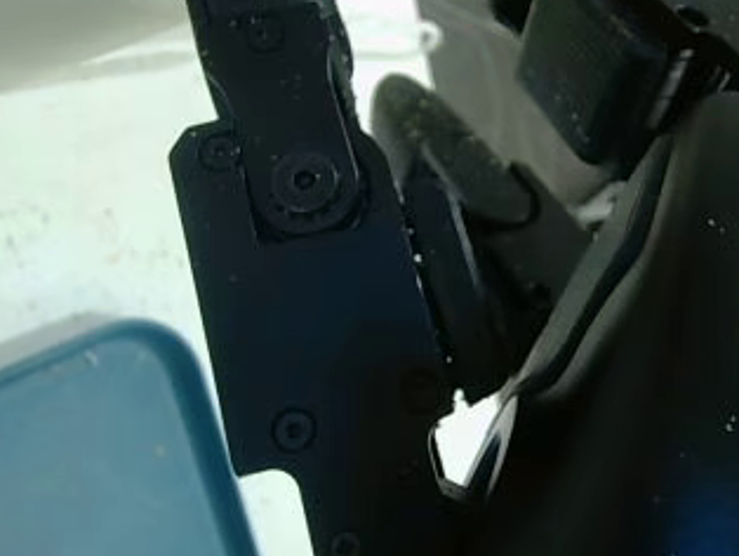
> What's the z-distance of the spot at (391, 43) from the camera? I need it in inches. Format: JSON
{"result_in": 19.3}
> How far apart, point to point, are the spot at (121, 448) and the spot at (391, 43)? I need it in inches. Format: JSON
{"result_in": 12.6}
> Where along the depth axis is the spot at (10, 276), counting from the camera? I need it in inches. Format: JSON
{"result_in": 10.4}
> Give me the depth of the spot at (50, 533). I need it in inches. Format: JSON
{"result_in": 10.6}
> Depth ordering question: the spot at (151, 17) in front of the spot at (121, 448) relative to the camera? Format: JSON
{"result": true}
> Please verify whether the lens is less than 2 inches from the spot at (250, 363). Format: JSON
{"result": false}
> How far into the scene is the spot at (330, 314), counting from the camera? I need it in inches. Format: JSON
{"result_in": 3.0}
